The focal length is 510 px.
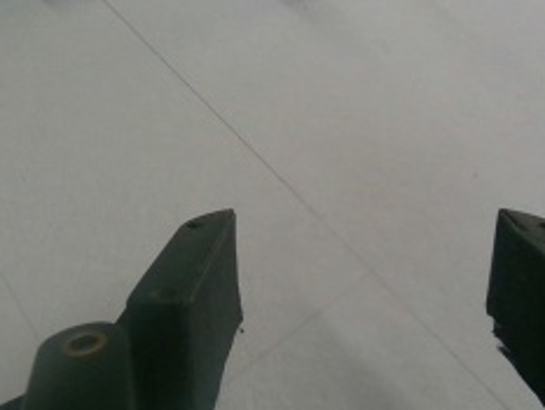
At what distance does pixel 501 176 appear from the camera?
7.44 inches

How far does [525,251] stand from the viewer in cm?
8.3

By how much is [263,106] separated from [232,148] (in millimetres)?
25

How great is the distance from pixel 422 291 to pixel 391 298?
0.011m

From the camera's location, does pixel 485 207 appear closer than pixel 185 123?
Yes

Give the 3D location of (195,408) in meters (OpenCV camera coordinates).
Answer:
(-0.011, 0.029, 0.074)

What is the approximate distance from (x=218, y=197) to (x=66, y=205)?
2.00 inches

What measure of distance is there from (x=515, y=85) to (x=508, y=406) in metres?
0.143

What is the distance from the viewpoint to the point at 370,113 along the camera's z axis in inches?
8.16

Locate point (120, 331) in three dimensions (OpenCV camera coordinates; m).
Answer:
(-0.020, 0.017, 0.070)

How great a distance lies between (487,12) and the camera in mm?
250

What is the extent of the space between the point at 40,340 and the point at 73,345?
0.096m

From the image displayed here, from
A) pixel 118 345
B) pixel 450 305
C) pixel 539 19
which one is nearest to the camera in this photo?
pixel 118 345

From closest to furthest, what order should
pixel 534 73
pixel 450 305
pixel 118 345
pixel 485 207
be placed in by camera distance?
pixel 118 345 < pixel 450 305 < pixel 485 207 < pixel 534 73

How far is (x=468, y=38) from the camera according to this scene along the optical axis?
0.779 ft

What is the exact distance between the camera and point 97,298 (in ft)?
0.523

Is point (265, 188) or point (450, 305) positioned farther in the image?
point (265, 188)

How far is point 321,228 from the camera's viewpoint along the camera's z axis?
0.175 meters

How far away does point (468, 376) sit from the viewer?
145mm

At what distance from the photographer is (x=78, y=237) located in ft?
0.563

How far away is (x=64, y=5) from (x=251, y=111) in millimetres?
107

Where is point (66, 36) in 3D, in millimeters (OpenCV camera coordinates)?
(-88, -73, 230)

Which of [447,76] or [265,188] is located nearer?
[265,188]
